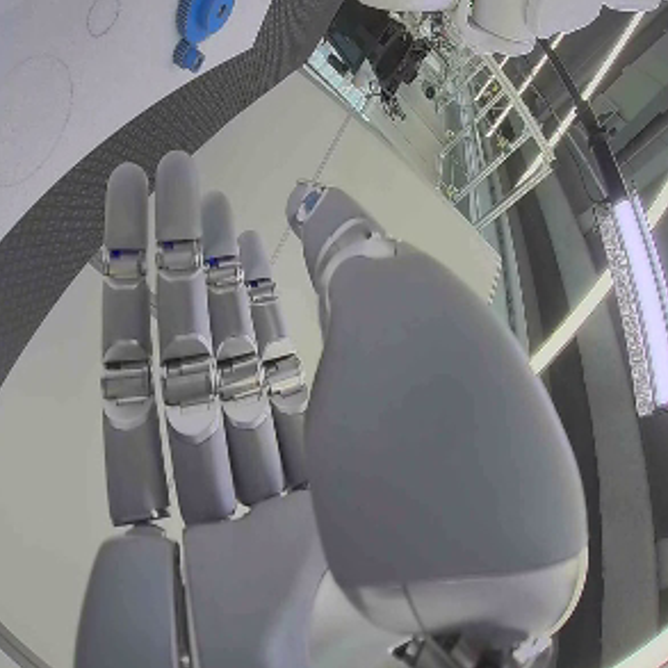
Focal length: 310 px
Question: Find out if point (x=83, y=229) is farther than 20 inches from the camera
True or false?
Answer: false

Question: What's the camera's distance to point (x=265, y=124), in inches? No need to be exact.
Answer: 46 inches

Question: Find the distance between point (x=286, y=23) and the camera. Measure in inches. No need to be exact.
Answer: 15 inches

